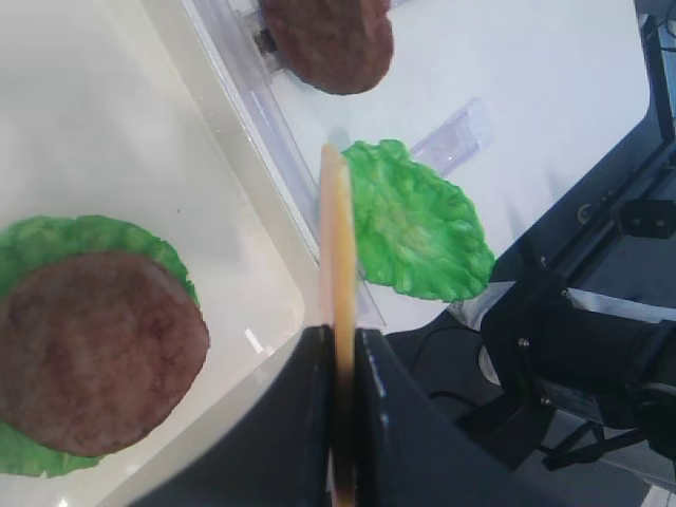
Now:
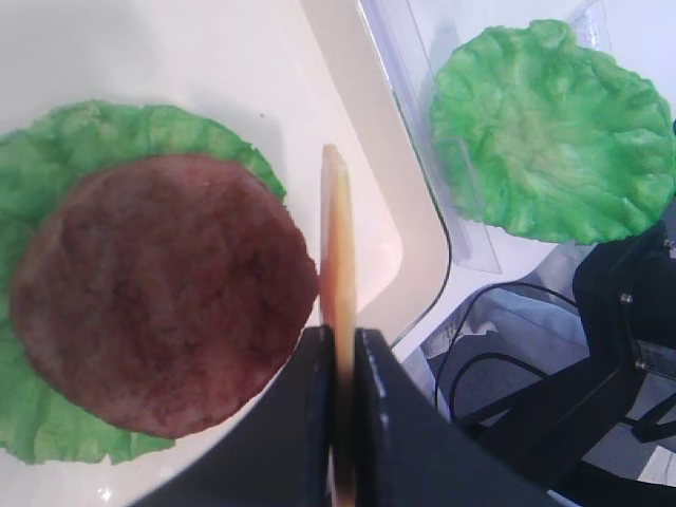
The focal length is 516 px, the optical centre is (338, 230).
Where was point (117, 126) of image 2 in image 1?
[57, 232]
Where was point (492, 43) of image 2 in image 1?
[360, 153]
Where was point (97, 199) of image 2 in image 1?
[34, 288]
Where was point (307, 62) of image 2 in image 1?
[215, 170]
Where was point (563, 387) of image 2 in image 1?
[480, 421]
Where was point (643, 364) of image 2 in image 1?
[548, 400]
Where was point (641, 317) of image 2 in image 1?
[539, 359]
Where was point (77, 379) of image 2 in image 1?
[19, 412]
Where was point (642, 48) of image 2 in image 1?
[528, 131]
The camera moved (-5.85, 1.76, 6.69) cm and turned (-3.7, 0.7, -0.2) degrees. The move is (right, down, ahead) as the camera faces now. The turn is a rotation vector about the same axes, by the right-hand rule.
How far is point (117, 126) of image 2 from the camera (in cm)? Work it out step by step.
Same point in image 1: (57, 232)
Lens distortion: small
Corrected for the turn = (57, 232) rotated by (3.7, -0.7, 0.2) degrees = (48, 198)
Disparity in y = 198 - 126 = 72 px
Pixels from centre = 198 - 230 = -32 px
Depth = (focal length * move down - pixels from centre * move ahead) / disparity = (516 * 1.76 - (-32) * 6.69) / 72 = (908.16 - (-214.08)) / 72 = 1122.24 / 72 = 15.6 cm
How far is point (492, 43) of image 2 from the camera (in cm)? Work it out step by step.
Same point in image 1: (360, 153)
Lens distortion: small
Corrected for the turn = (360, 153) rotated by (3.7, -0.7, 0.2) degrees = (354, 119)
Disparity in x = 354 - 492 = -138 px
Pixels from centre = 354 - 338 = 16 px
Depth = (focal length * move right - pixels from centre * move ahead) / disparity = (516 * (-5.85) - 16 * 6.69) / (-138) = (-3018.6 - 107.04) / (-138) = -3125.64 / (-138) = 22.6 cm
